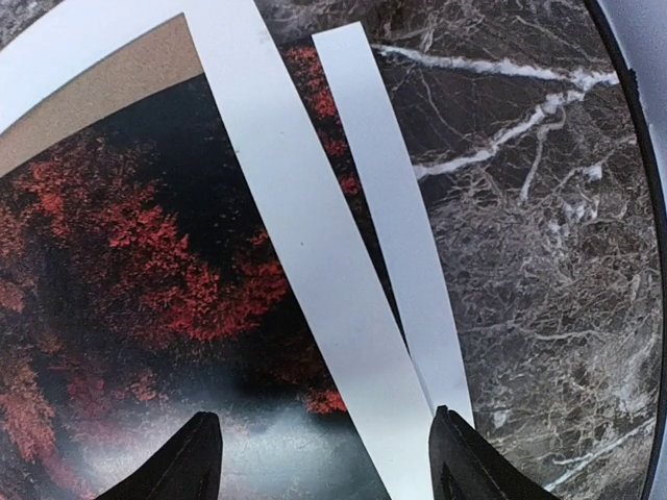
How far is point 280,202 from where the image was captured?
0.352ft

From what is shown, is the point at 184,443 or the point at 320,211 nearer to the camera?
the point at 184,443

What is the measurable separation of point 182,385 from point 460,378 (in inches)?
3.77

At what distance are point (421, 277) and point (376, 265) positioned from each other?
0.015 metres

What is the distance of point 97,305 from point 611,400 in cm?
22.1

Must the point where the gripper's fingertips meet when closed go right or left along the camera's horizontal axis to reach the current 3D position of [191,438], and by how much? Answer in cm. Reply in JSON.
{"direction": "left", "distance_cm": 3.3}

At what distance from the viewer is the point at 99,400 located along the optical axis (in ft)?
0.367

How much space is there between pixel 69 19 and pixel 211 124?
9.6cm

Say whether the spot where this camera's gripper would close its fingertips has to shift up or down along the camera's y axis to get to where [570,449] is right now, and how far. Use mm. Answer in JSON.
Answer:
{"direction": "down", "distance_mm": 40}

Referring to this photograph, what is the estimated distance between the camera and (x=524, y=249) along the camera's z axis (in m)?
0.115

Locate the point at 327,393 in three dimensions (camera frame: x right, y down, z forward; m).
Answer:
(0.001, 0.047, 0.111)

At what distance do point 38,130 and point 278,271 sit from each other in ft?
0.378

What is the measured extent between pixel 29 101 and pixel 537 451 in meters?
0.266

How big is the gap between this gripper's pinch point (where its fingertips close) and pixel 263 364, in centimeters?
3.1

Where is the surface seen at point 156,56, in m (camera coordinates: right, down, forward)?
(-0.060, -0.070, 0.106)

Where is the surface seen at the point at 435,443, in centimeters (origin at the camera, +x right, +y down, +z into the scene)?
(3.2, 5.6, 9.0)

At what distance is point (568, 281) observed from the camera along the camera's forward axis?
0.380 ft

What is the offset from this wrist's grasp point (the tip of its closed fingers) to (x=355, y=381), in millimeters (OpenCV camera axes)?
(10, -9, 18)

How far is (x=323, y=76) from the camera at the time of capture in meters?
0.106

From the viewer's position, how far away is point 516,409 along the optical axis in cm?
11.9

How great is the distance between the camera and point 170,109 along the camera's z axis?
106 mm

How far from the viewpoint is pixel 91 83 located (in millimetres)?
106

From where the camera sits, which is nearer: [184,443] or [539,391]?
[184,443]

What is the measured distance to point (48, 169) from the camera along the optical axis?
10.6cm
